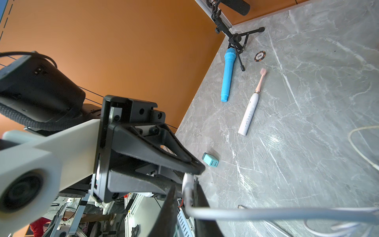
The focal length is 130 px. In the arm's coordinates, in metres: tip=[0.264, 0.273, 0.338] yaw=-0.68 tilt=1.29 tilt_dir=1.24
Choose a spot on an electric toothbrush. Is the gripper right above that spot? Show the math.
Electric toothbrush: at (249, 115)
Going straight down, the gripper lands at: (314, 215)
Error right in the picture ≈ -0.045 m
Error up in the picture ≈ 0.245 m
Picture right, in the arm's axes = (cos(yaw), sin(yaw)) = (cos(-0.68), sin(-0.68)) = (0.778, -0.629)
Picture up, in the arm's axes = (-sin(yaw), cos(yaw)) = (0.629, 0.778)
Move = error right · picture right + error up · picture up = -0.045 · (0.778, -0.629) + 0.245 · (0.629, 0.778) = (0.119, 0.219) m
New position = tip + move = (0.264, 0.273) + (0.119, 0.219) = (0.383, 0.492) m
Distance to move = √(0.119² + 0.219²) = 0.249 m
Lined up (within 0.02 m)? 0.249 ≥ 0.02, so no
